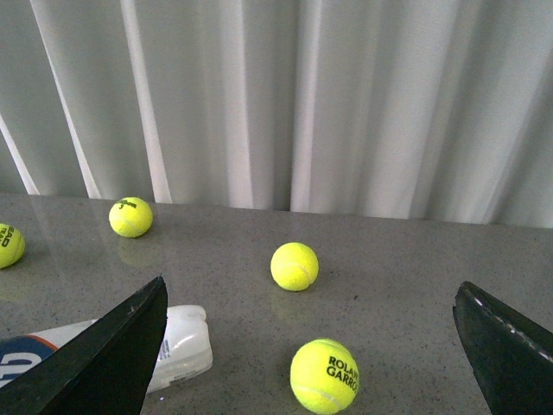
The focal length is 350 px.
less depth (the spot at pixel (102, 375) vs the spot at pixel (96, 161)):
The spot at pixel (102, 375)
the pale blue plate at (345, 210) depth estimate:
No pale blue plate in view
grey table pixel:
(406, 286)
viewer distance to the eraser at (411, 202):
Eraser not found
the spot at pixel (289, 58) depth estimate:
22.8 in
